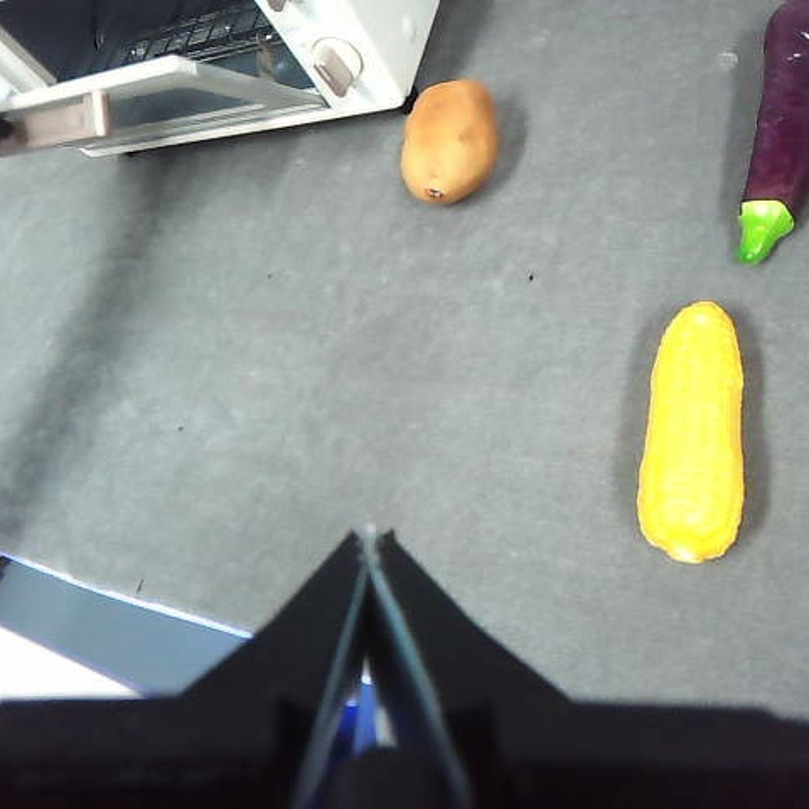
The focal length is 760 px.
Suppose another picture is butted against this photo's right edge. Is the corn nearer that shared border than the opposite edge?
yes
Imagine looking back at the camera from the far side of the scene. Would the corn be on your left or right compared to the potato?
left
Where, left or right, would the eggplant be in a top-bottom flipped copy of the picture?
right
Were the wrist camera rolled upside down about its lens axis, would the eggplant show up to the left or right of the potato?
left
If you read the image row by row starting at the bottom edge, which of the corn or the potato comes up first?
the corn
